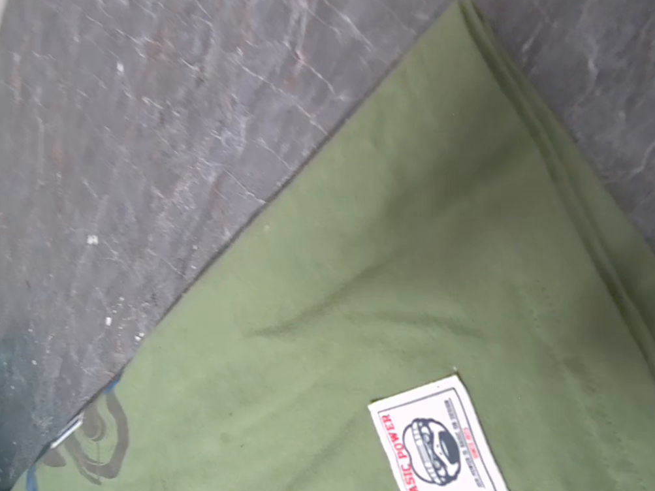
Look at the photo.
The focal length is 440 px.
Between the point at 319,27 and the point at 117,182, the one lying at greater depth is the point at 117,182.
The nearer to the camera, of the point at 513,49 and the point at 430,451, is the point at 513,49.
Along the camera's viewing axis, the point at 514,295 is 132 millimeters out.
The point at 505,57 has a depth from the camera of 132 millimeters.
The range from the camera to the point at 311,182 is 186 millimeters.
